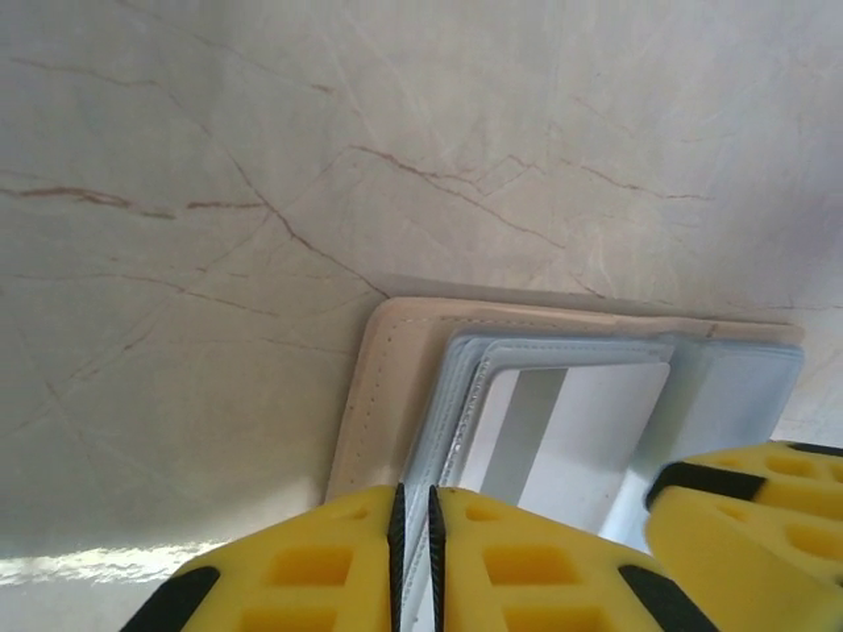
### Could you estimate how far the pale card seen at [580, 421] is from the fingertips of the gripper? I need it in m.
About 0.042 m.

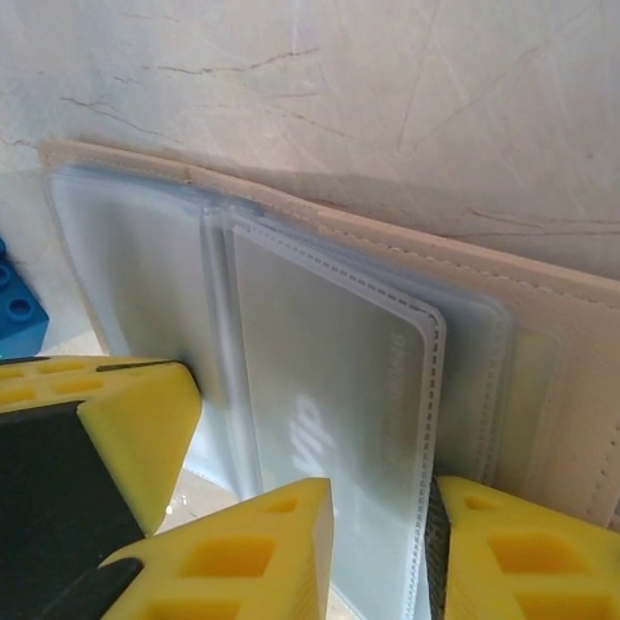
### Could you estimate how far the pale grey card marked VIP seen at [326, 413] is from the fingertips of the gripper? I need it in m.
About 0.025 m.

